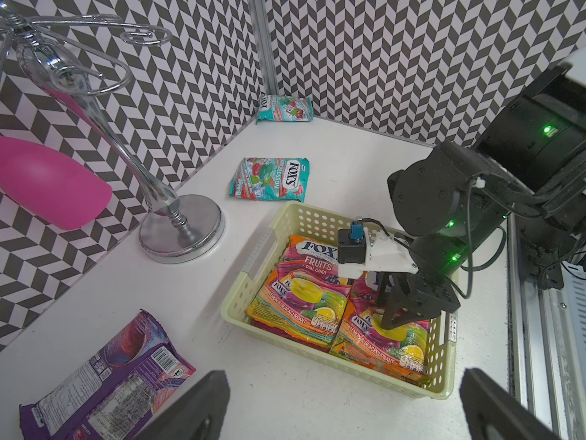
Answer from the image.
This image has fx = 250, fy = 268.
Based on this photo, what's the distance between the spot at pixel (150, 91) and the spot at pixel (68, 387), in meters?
Estimated: 0.456 meters.
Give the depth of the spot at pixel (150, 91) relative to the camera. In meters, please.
That's 0.517 meters.
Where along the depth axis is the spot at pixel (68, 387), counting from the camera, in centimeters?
Estimated at 36.8 centimeters.
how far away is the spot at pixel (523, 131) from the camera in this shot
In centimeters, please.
I'd estimate 17.4 centimeters.
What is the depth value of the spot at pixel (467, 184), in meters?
The depth is 0.165 meters.
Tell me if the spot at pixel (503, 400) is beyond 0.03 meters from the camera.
Yes.
